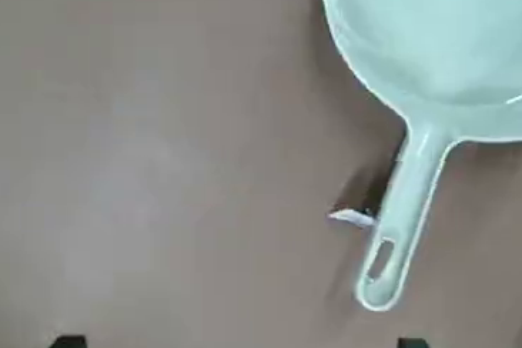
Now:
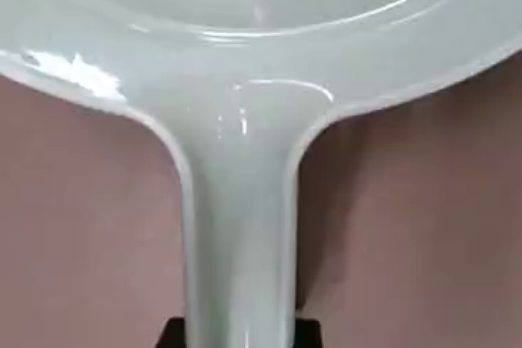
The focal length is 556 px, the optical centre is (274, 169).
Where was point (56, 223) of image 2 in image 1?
[287, 141]
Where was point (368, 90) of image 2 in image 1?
[470, 132]
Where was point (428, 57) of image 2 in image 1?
[492, 129]
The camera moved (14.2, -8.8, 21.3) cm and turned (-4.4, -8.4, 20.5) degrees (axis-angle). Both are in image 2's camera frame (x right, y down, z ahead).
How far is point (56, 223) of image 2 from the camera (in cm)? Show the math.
Match in image 1: (287, 141)
Lens distortion: small
With the camera's turn undone = (287, 141) rotated by (4.4, 8.4, -20.5) degrees = (349, 81)
Parallax in x = 349 - 56 = 293 px
Pixels from centre = 349 - 274 = 75 px
Depth = (focal length * move right - pixels from centre * move ahead) / parallax = (556 * 14.2 - 75 * 21.3) / 293 = (7895.2 - 1597.5) / 293 = 6297.7 / 293 = 21.5 cm
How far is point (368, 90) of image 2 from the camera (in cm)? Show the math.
Match in image 1: (470, 132)
Lens distortion: small
With the camera's turn undone = (470, 132) rotated by (4.4, 8.4, -20.5) degrees = (533, -1)
Parallax in x = 533 - 368 = 165 px
Pixels from centre = 533 - 274 = 259 px
Depth = (focal length * move right - pixels from centre * move ahead) / parallax = (556 * 14.2 - 259 * 21.3) / 165 = (7895.2 - 5516.7) / 165 = 2378.5 / 165 = 14.4 cm
